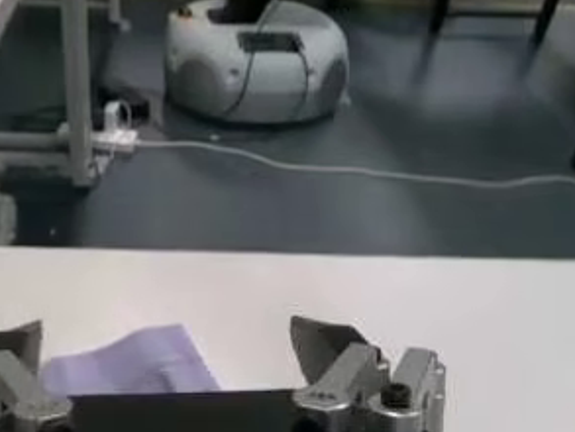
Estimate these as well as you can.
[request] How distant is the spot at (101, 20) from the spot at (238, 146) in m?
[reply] 1.11 m
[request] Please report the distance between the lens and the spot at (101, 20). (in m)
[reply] 2.66 m
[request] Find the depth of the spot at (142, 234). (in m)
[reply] 1.57 m
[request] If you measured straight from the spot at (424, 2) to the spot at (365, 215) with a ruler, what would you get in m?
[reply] 1.84 m
